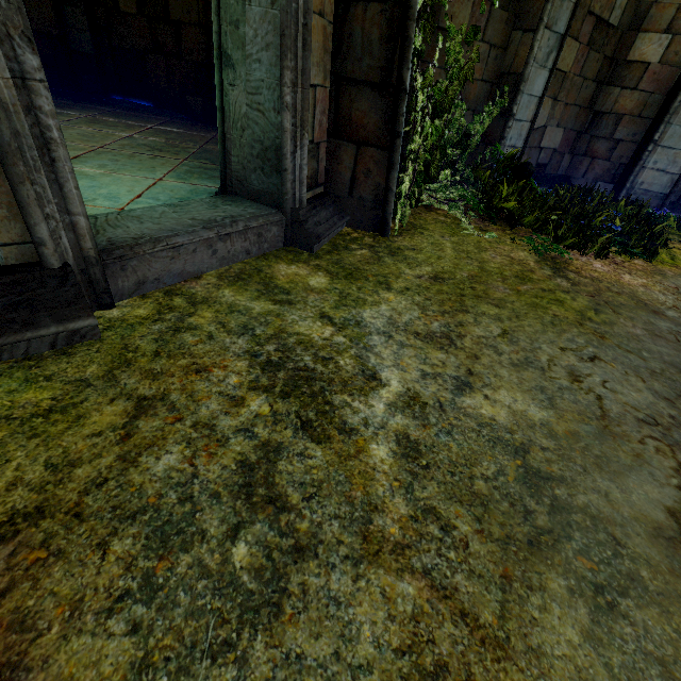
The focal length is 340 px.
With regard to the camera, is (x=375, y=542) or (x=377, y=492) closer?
(x=375, y=542)

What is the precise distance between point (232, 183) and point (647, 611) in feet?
12.4

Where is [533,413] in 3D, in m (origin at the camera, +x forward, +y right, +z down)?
(1.89, 1.07, 0.41)

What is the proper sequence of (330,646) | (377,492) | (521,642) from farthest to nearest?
(377,492) > (521,642) > (330,646)

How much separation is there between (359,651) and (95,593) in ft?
2.57

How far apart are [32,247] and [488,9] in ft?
21.8

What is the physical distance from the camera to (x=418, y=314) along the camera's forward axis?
8.71 feet

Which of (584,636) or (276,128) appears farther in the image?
(276,128)

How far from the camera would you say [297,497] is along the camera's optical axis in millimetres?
1340

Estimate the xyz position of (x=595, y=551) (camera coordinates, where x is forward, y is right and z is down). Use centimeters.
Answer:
(130, 97, 81)

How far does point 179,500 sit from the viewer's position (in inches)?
49.6

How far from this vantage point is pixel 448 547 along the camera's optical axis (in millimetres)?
1240

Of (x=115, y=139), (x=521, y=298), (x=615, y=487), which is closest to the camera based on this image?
(x=615, y=487)

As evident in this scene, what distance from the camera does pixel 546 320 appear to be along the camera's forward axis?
8.83 ft

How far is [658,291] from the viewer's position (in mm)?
3572

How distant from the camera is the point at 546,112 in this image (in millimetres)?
6789

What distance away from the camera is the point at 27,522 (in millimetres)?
1114

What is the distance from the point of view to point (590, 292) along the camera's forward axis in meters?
3.25

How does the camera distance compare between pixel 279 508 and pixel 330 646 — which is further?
pixel 279 508

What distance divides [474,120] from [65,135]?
6.47 metres

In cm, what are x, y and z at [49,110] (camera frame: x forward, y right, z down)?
(156, -133, -105)

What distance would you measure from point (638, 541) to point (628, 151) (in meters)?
9.59

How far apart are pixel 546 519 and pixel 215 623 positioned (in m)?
1.26
